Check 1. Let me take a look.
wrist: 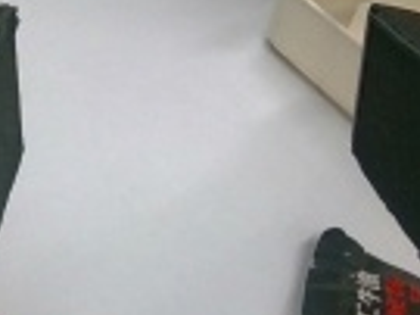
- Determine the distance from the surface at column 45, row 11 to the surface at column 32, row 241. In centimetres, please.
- 16.5 centimeters
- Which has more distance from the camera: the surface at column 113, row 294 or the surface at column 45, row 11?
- The surface at column 45, row 11 lies farther out.
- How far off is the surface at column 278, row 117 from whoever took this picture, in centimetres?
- I'd estimate 39.1 centimeters.
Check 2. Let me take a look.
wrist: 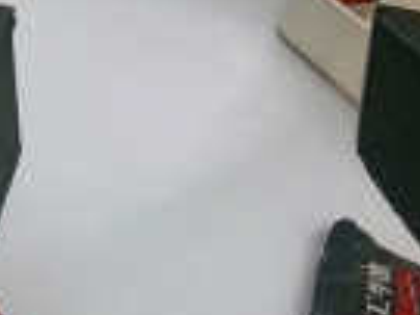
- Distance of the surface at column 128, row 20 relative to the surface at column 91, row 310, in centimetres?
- I'd say 19.1 centimeters.
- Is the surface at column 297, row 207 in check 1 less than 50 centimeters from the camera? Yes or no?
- yes
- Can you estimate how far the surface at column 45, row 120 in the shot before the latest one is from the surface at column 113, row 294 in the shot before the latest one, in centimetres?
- That's roughly 10.0 centimeters.
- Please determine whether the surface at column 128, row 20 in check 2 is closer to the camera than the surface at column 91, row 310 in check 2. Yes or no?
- no
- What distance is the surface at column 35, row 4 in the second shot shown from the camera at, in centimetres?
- Depth: 37.7 centimeters.
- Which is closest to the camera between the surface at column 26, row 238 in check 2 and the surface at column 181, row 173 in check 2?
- Pretty sure it's the surface at column 26, row 238 in check 2.
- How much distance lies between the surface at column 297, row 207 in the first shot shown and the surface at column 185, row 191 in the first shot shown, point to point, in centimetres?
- Approximately 5.8 centimeters.
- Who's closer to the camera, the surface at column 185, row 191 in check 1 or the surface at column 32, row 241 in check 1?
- Looks like the surface at column 32, row 241 in check 1.
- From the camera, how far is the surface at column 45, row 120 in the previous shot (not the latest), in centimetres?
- Roughly 33.1 centimeters.
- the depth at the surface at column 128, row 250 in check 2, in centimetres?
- About 28.8 centimeters.
